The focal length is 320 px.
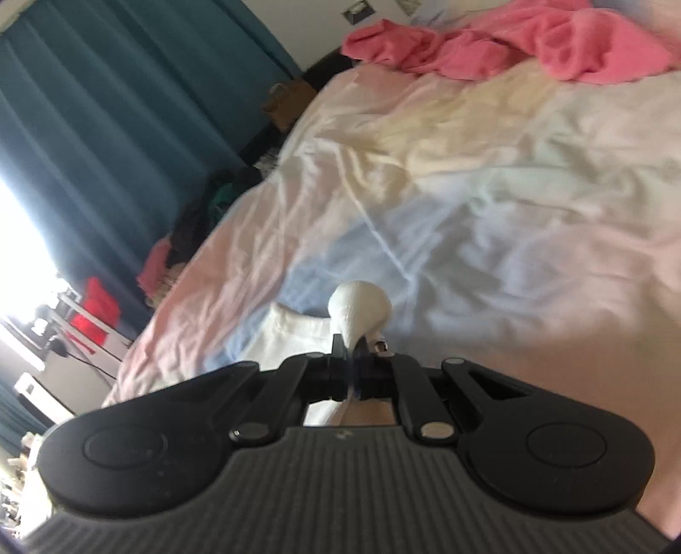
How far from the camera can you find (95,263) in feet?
4.002

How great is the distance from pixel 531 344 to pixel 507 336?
0.020m

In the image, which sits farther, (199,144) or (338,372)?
(199,144)

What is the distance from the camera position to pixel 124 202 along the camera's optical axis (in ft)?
4.175

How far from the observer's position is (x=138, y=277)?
1.260m

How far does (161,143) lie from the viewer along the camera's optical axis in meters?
1.306

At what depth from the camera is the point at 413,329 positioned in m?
0.245

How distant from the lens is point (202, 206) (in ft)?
3.979

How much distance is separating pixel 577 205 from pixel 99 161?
5.789ft

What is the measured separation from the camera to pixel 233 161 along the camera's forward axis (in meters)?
1.513

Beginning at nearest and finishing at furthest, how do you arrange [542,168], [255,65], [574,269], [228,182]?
[574,269]
[542,168]
[228,182]
[255,65]

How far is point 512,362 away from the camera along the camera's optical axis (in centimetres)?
18.1

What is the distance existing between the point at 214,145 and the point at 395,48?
46.90 inches

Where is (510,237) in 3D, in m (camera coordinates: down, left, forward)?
(-0.026, -0.140, 0.246)

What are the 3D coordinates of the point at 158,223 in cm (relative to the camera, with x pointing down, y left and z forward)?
(-22.7, 96.4, 140.3)

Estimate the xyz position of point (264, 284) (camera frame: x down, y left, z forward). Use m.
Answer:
(0.023, 0.114, 0.428)

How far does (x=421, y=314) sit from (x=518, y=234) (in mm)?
109

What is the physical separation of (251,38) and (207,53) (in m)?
0.287

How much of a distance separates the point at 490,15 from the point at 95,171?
5.587 feet

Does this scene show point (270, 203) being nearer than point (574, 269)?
No

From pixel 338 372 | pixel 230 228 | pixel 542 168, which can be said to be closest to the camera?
pixel 338 372

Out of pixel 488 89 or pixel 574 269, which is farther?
pixel 488 89

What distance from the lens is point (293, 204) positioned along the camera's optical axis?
51.2 centimetres
